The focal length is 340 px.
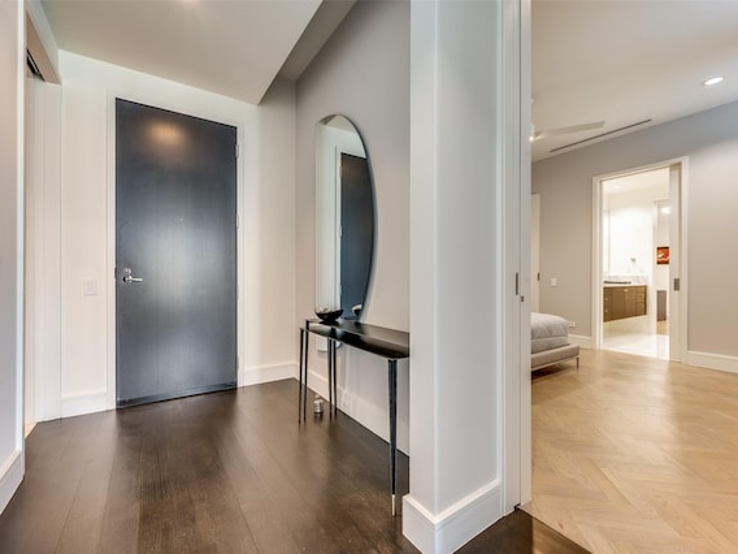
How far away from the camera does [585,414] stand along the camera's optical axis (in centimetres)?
260

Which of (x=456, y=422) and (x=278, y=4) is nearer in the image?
(x=456, y=422)

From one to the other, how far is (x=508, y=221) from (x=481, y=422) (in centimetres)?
85

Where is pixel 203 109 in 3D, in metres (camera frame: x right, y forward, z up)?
(-1.47, 2.95, 1.47)

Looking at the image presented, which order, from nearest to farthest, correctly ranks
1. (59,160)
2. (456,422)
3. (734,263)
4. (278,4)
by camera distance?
(456,422) < (278,4) < (59,160) < (734,263)

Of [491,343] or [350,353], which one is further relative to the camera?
[350,353]

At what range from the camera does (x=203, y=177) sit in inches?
115

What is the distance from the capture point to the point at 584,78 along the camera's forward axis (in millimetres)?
3261

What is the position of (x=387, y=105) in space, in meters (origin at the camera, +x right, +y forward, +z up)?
(0.11, 2.09, 1.05)

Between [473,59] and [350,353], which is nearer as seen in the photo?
[473,59]

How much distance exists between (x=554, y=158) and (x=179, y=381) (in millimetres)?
5786

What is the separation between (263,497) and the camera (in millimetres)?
1561

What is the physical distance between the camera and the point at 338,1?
2354 mm

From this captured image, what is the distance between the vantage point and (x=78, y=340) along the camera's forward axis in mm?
2453

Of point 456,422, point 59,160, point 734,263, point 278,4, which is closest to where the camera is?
point 456,422

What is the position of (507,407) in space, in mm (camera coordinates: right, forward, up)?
(593, 1475, -562)

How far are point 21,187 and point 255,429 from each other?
189 centimetres

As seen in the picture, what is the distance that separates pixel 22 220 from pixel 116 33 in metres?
1.42

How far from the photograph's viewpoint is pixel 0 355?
1.49m

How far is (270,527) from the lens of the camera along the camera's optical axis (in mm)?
1375

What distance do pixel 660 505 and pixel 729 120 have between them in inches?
171

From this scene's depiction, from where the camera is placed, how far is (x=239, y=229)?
311cm

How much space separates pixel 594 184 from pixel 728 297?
1.99m
